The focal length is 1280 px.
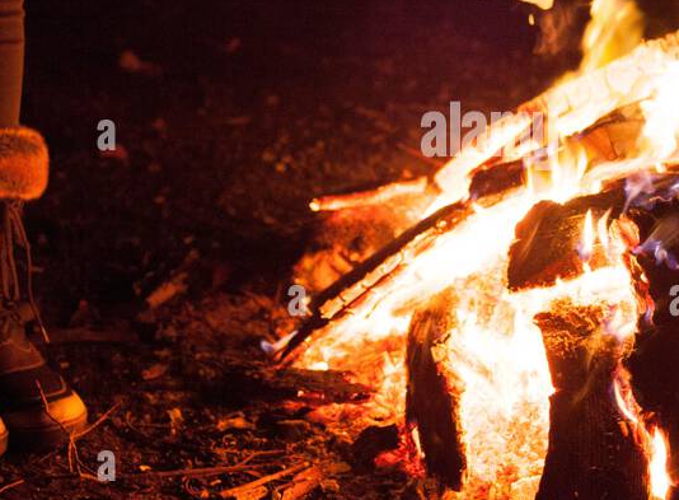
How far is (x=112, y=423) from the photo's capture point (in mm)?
3508

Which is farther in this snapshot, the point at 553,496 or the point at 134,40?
the point at 134,40

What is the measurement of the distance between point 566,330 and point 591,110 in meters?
1.10

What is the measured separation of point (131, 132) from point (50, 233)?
2.99ft

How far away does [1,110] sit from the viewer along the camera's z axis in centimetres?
335

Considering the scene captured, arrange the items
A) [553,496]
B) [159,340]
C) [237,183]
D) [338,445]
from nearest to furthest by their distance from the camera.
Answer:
[553,496] < [338,445] < [159,340] < [237,183]

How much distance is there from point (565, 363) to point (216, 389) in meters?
1.23

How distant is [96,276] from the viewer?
171 inches

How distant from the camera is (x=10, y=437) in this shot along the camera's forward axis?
10.8 feet

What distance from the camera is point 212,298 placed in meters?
4.23

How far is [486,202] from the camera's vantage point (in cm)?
342

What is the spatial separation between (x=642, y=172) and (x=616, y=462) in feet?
3.07

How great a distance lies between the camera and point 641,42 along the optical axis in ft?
12.6

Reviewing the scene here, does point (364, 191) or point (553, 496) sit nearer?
point (553, 496)

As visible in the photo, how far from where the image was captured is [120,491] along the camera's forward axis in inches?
125

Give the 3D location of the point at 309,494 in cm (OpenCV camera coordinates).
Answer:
(-7, 58, 313)

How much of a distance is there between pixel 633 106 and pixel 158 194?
1.98 m

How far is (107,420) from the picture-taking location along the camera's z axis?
352 cm

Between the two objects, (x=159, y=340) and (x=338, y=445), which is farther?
(x=159, y=340)

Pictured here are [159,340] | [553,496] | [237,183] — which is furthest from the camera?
[237,183]

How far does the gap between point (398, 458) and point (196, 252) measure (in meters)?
1.46

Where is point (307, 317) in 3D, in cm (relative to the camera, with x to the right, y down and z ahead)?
(-9, 19, 365)

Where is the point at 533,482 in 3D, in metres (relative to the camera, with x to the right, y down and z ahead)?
(0.47, 0.56, 3.07)
